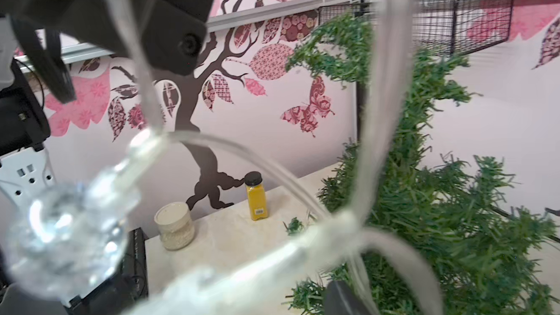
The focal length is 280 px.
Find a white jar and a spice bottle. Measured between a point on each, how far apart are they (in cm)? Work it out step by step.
White jar: pixel (175, 225), depth ≈ 64.0 cm
Spice bottle: pixel (255, 197), depth ≈ 68.5 cm
Gap across the image ≈ 18.8 cm
Depth gap = 68.5 - 64.0 = 4.5 cm
Distance = sqrt(gap across the image^2 + depth gap^2) = sqrt(18.8^2 + 4.5^2) = 19.3 cm
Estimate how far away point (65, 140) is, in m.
0.639
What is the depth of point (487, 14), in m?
0.561
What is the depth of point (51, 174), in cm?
36.5
